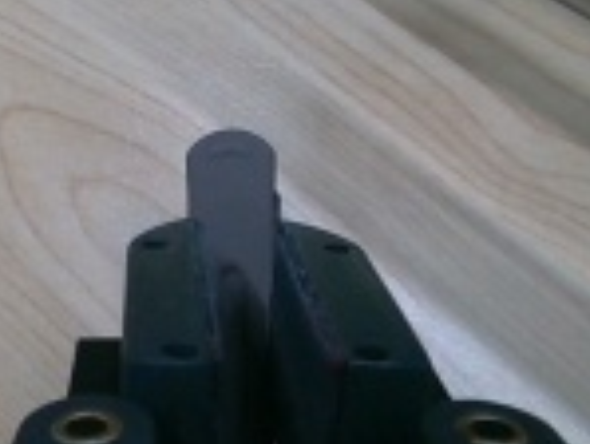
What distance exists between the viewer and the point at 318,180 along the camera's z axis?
0.141 meters

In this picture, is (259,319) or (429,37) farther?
(429,37)

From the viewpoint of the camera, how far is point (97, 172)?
0.140 metres

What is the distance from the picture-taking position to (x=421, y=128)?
0.488 ft

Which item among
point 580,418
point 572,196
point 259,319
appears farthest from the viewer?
point 572,196

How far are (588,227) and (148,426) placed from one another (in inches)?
3.56

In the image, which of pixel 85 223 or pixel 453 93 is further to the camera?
pixel 453 93

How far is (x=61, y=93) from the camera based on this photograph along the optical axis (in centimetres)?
14.9

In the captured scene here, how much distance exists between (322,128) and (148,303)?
7.1cm

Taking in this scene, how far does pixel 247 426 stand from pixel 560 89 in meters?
0.090

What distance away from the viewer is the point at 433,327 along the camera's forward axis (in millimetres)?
127

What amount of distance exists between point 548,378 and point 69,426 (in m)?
0.076

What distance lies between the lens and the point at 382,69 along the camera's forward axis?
156 millimetres

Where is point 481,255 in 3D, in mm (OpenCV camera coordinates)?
(27, 5, 135)

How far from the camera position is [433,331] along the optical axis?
12.7 centimetres

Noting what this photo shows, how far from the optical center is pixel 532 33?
0.162 m

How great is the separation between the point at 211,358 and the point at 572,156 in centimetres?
9.1

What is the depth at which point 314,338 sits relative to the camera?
0.267ft

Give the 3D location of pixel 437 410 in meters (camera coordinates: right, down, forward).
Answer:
(0.012, 0.016, 0.075)

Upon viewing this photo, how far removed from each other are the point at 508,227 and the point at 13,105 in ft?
0.278

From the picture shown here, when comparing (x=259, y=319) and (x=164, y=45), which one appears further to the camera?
(x=164, y=45)

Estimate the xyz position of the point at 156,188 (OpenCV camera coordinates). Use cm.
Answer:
(-2.3, -0.5, 13.8)

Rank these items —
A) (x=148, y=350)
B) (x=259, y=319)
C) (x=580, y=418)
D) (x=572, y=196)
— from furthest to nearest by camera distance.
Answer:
(x=572, y=196)
(x=580, y=418)
(x=259, y=319)
(x=148, y=350)
